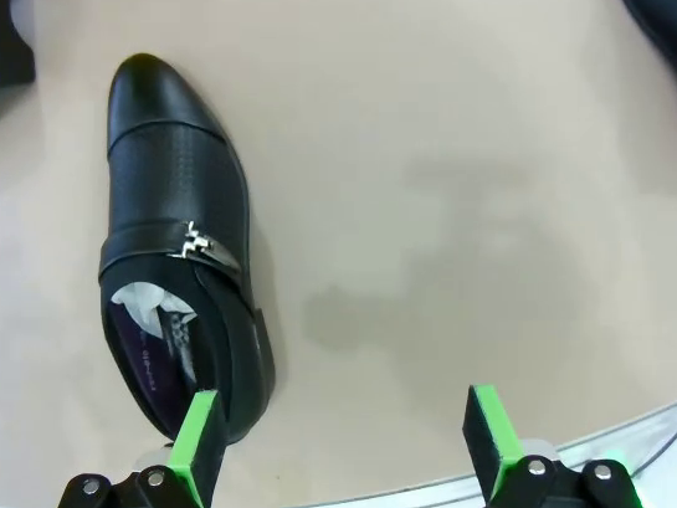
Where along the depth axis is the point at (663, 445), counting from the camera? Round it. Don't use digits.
thirty-nine centimetres
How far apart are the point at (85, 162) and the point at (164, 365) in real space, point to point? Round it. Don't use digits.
nineteen centimetres
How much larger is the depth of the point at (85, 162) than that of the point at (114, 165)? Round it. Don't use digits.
five centimetres
